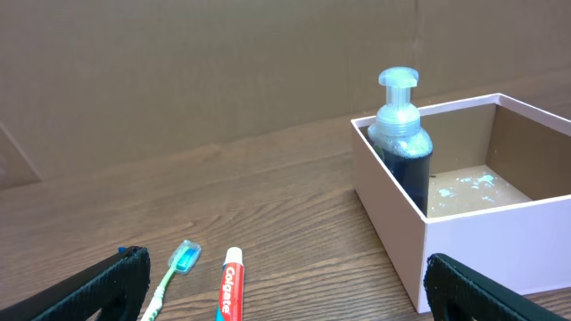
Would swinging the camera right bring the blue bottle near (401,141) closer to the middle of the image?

Yes

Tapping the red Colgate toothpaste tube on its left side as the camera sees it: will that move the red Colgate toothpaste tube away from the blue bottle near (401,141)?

No

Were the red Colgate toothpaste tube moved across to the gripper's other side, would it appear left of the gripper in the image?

No

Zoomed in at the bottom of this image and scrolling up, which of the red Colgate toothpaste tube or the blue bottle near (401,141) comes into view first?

The red Colgate toothpaste tube

